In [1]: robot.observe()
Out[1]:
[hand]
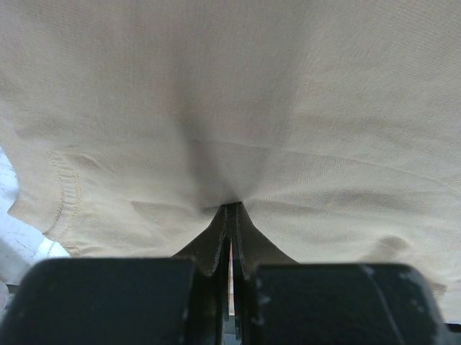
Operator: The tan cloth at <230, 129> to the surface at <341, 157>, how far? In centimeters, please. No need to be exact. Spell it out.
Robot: five centimetres
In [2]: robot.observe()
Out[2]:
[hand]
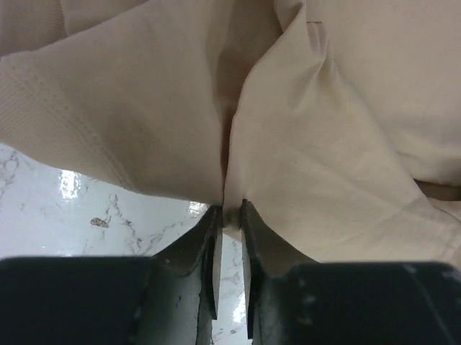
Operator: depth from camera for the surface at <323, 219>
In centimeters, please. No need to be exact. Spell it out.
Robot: eighteen centimetres
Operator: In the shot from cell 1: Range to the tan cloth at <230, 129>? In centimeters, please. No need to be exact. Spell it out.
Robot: eleven centimetres
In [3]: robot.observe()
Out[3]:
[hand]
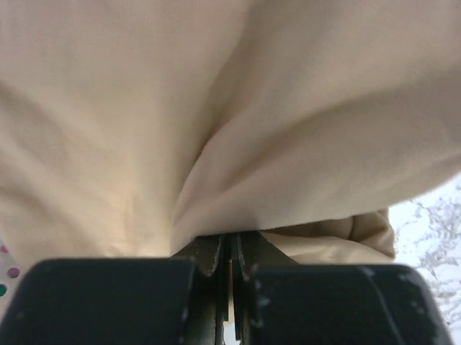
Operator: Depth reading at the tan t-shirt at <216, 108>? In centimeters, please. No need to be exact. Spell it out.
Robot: thirteen centimetres
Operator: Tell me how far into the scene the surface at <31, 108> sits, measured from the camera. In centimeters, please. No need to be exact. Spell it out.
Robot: twelve centimetres
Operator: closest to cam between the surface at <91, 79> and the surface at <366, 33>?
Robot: the surface at <366, 33>
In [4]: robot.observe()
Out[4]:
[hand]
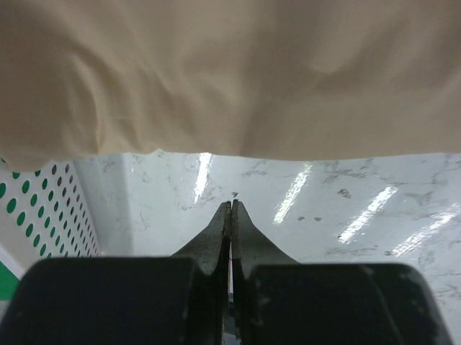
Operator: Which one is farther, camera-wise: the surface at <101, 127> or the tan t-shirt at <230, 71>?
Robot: the surface at <101, 127>
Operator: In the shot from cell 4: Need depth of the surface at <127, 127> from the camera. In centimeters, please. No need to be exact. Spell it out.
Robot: fourteen centimetres
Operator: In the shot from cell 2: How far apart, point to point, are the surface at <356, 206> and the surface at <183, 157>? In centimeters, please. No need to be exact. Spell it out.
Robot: twelve centimetres
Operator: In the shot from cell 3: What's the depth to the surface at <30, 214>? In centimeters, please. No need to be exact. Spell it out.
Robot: fourteen centimetres
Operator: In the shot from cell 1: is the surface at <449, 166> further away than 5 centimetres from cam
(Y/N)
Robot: Y
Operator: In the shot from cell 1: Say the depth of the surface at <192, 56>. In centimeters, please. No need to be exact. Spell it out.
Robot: nine centimetres
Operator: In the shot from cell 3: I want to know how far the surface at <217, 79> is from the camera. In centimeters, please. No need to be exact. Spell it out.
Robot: thirteen centimetres
